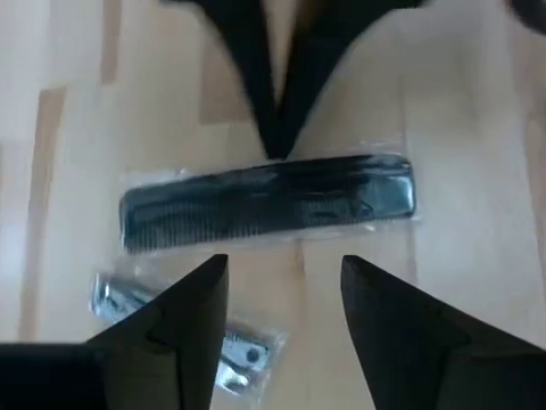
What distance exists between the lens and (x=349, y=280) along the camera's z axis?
0.099m

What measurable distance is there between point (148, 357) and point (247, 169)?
0.389ft

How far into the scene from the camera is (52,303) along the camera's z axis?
159 mm

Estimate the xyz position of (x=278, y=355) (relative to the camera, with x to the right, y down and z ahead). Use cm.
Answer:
(0.2, 5.9, 14.4)

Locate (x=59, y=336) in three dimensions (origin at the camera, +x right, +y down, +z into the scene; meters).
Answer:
(-0.094, 0.058, 0.156)

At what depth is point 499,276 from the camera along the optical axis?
14.0 centimetres

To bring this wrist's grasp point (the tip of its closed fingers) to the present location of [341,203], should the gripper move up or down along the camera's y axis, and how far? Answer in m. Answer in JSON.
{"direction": "up", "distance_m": 0.020}

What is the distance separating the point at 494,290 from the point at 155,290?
0.432 ft

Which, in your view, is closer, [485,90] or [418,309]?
[418,309]

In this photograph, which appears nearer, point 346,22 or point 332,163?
point 346,22

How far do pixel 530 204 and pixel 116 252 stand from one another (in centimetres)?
16.8

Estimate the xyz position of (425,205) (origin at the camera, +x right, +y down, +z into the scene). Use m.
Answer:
(0.059, 0.000, 0.148)

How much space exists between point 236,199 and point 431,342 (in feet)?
0.350

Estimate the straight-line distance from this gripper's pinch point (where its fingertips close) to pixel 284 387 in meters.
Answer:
0.061

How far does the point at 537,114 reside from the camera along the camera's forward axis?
5.87 inches

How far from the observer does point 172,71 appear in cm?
17.3

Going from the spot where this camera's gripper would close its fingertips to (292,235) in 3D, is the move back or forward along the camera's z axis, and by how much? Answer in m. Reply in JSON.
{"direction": "forward", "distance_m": 0.043}

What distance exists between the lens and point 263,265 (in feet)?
0.497

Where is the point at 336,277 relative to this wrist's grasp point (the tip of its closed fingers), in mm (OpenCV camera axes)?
(21, 9, 38)

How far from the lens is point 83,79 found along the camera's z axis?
178 mm

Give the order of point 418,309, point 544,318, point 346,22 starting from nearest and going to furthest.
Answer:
point 418,309 → point 346,22 → point 544,318

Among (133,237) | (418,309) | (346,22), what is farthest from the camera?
(133,237)

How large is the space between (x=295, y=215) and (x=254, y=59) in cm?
6.4

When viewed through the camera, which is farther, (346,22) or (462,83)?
(462,83)

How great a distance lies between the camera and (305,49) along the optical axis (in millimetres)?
115

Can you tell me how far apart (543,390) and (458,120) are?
5.11 inches

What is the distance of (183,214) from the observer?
0.160 metres
